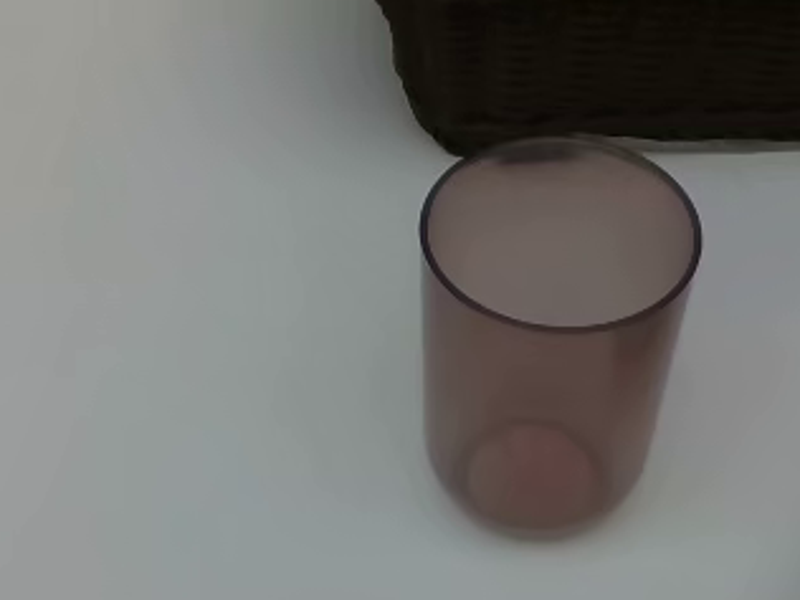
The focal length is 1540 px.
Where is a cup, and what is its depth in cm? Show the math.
Position in the image: (558, 340)
Edge pixels: (424, 340), (674, 340)
Span in pixels = 674 − 424 = 250 px
True span ≈ 6.4 cm
Depth = focal length × true span ÷ span in pixels = 1540 × 6.4 ÷ 250 = 39.4 cm
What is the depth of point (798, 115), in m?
0.540
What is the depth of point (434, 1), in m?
0.483
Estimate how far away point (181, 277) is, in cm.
51.9
